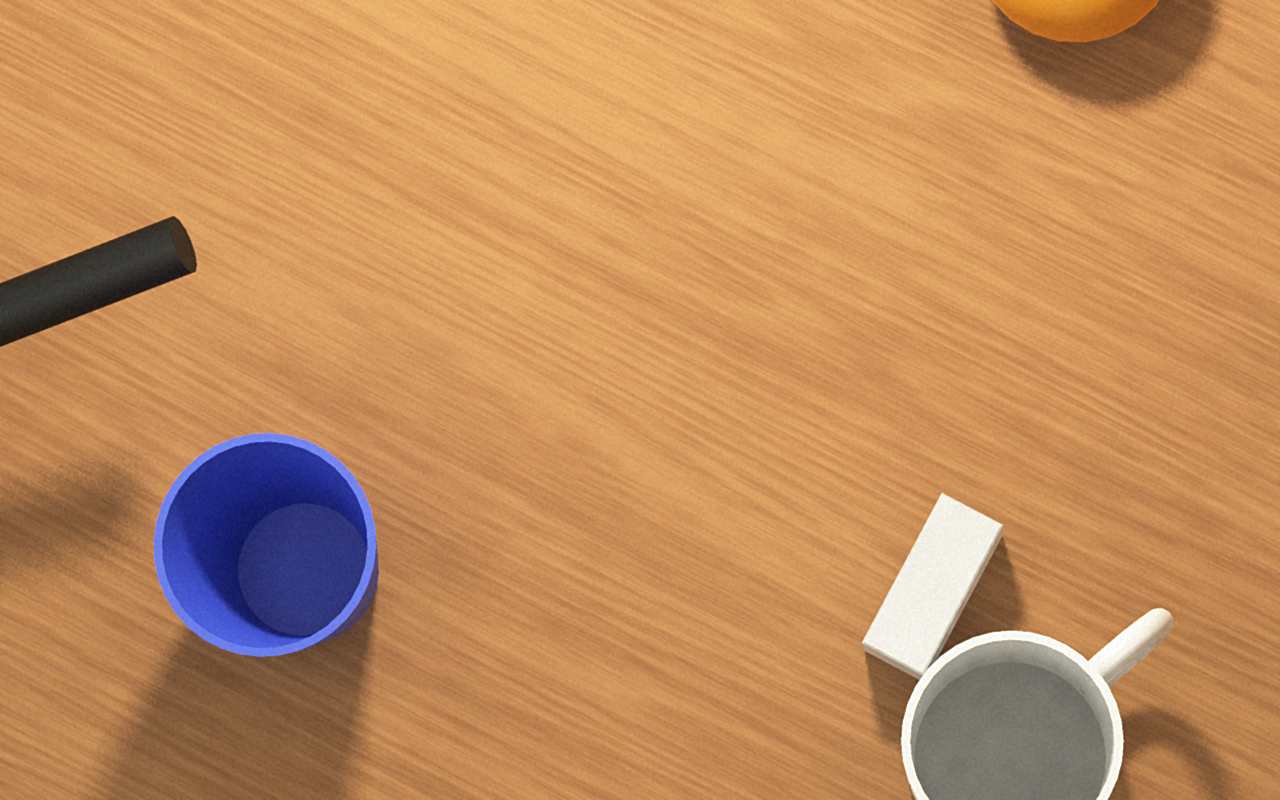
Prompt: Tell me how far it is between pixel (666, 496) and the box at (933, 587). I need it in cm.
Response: 11

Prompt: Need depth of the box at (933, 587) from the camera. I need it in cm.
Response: 165

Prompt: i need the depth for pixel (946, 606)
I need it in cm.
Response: 165

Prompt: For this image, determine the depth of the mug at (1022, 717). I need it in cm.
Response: 168

